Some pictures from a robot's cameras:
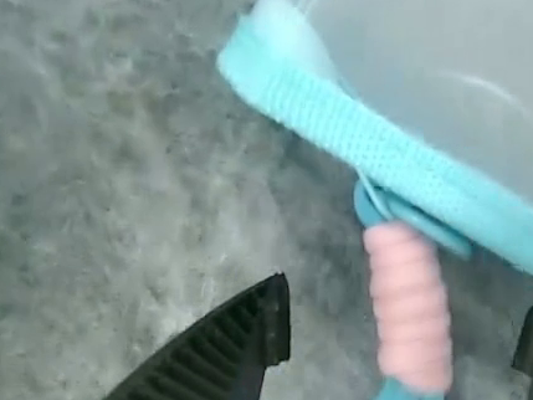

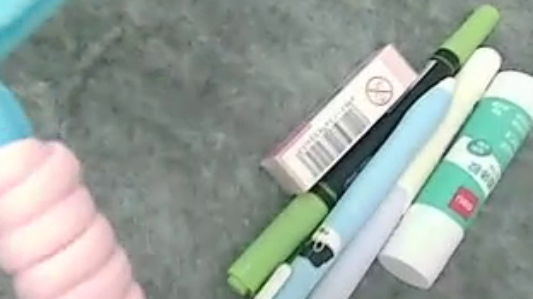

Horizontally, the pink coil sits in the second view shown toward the left.
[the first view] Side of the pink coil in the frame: right.
